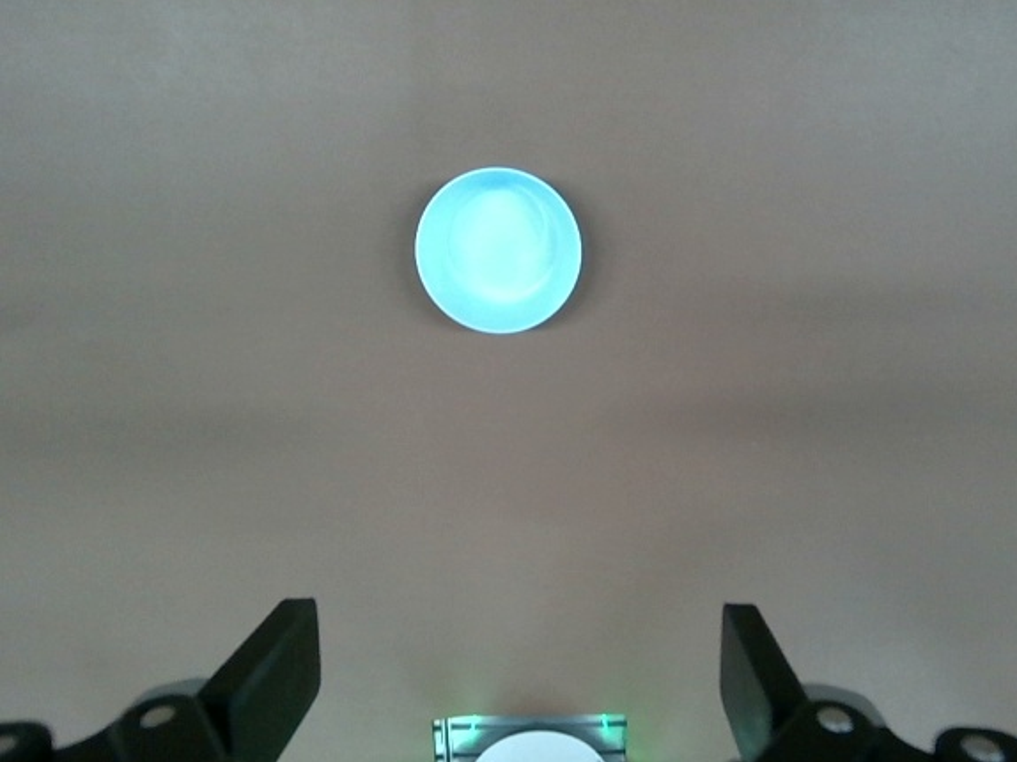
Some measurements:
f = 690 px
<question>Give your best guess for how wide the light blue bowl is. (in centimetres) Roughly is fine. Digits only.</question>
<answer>12</answer>
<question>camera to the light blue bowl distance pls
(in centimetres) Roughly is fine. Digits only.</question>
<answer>54</answer>
